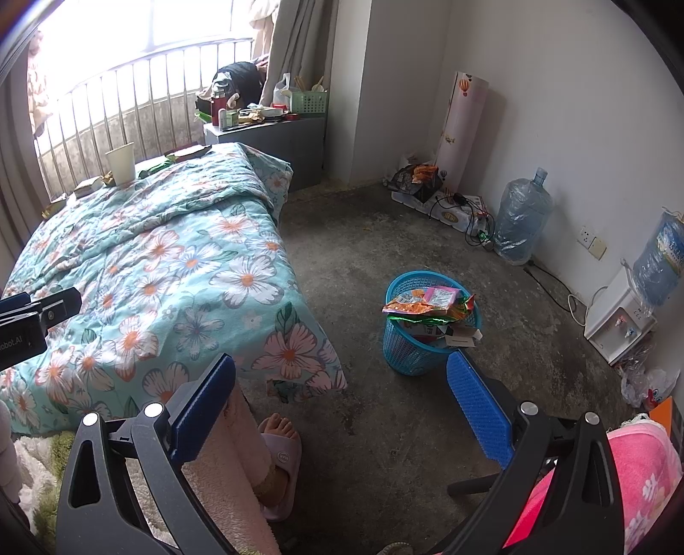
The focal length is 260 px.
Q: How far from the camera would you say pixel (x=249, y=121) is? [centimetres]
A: That's 102.7 centimetres.
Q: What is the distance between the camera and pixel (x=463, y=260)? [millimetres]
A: 1093 millimetres, roughly.
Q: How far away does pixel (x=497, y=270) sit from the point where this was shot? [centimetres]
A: The depth is 107.7 centimetres.
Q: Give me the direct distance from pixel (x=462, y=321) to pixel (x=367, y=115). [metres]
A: Somewhere around 1.149 metres.
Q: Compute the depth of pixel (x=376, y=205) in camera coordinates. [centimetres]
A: The depth is 134.4 centimetres.
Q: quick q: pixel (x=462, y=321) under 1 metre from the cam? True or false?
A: true
